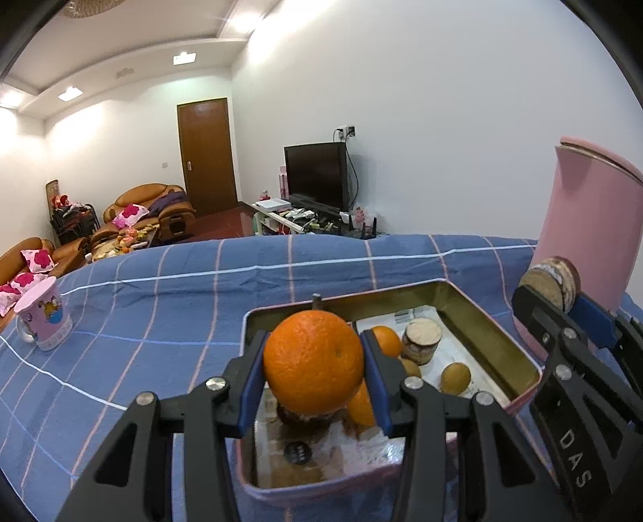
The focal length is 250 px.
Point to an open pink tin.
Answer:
(523, 361)

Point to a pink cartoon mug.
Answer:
(42, 317)

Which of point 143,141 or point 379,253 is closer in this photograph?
point 379,253

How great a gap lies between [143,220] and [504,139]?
3.551 m

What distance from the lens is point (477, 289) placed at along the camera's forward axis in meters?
0.252

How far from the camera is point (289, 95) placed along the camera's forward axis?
1868mm

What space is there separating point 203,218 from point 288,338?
4.339 metres

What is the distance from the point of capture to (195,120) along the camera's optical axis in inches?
125.26

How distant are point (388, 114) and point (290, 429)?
144.2cm

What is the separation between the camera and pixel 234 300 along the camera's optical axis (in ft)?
0.863

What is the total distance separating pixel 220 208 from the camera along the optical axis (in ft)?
13.317

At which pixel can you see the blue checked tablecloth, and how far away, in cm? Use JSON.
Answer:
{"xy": [181, 297], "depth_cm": 26.7}

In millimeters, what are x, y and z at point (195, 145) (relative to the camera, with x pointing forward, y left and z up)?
(3365, 1993, 2163)

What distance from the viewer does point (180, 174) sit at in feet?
11.217

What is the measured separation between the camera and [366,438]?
13.9 cm

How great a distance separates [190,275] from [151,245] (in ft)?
5.977

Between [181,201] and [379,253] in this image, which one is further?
[181,201]

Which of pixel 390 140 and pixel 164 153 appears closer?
pixel 390 140

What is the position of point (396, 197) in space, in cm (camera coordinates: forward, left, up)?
(128.1, -46.1, 43.4)

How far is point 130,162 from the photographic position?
2844 mm
